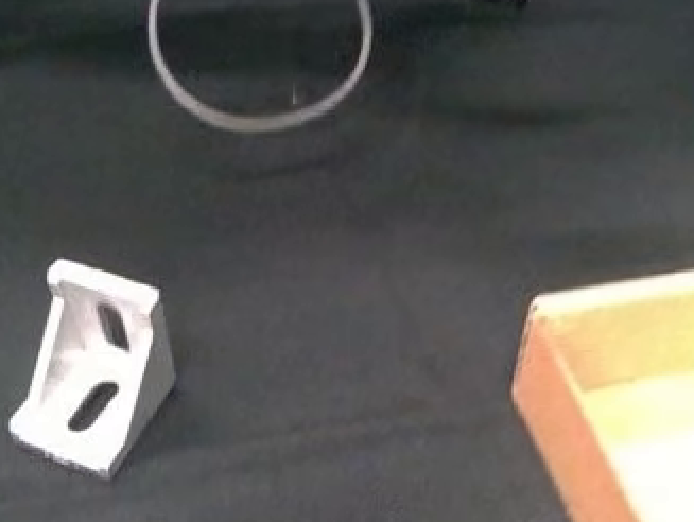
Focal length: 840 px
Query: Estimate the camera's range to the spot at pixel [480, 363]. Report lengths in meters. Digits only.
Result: 0.271
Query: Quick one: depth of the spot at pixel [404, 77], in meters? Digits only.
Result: 0.394
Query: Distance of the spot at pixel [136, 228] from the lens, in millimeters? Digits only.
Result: 314
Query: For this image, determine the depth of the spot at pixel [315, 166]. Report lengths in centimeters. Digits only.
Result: 34.4
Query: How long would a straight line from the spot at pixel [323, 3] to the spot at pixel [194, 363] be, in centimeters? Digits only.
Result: 24.4
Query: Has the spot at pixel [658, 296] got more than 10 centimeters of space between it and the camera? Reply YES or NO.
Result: YES
